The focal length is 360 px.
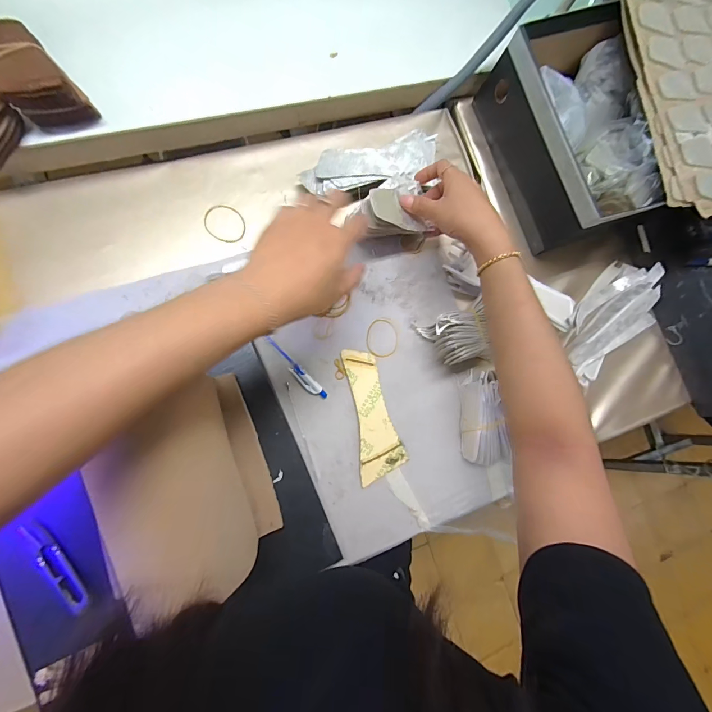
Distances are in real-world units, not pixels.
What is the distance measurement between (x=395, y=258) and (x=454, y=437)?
243 millimetres

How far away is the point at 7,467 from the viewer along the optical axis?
0.533ft

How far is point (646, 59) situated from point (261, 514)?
681mm

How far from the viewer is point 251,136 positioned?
46.7cm

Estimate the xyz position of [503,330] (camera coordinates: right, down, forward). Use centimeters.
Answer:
(14.0, -2.5, 33.8)

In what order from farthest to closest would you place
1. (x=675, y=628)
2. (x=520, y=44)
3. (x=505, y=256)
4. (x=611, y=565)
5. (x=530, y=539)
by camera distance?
(x=675, y=628)
(x=520, y=44)
(x=505, y=256)
(x=530, y=539)
(x=611, y=565)

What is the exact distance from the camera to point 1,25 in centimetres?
34.6

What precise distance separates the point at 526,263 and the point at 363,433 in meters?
0.334

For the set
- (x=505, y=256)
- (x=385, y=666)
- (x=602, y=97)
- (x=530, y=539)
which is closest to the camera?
(x=385, y=666)

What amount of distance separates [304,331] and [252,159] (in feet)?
0.768

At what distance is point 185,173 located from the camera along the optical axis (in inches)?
17.65

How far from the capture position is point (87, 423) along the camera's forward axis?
0.601ft

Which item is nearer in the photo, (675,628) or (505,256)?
(505,256)

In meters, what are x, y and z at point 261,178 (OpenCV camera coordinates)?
(-0.121, -0.228, 0.458)

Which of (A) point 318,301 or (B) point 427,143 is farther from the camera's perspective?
(B) point 427,143

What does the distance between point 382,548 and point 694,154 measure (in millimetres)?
586

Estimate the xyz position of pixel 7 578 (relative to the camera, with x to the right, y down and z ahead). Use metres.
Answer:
(-0.332, 0.211, 0.347)

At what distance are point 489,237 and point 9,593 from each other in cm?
57.1

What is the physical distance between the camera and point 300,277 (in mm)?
260

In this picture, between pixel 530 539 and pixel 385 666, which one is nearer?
pixel 385 666

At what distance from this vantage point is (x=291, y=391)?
427 millimetres

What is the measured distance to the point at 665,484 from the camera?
1.334 m

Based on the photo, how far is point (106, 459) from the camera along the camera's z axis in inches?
10.54
